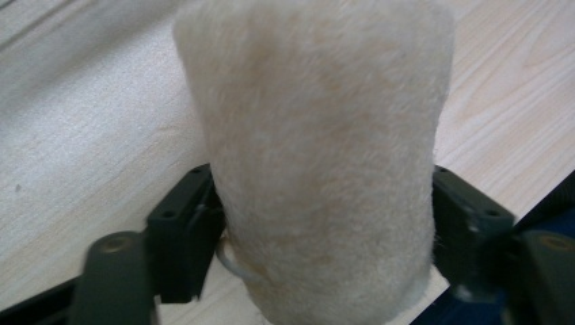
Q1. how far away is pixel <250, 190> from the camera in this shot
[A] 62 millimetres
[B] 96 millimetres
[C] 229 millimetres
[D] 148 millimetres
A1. [A]

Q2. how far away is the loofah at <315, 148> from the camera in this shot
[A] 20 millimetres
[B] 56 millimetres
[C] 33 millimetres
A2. [B]

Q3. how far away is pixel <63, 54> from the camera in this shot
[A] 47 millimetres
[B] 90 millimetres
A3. [B]

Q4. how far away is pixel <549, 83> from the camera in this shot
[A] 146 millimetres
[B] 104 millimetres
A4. [A]

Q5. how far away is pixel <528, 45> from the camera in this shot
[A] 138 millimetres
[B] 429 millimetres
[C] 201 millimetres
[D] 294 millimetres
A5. [A]

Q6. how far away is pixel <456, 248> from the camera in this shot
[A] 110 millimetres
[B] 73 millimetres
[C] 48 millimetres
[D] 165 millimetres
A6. [B]

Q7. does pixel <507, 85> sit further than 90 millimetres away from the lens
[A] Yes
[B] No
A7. [A]

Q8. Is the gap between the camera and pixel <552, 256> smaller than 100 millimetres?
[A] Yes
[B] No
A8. [A]

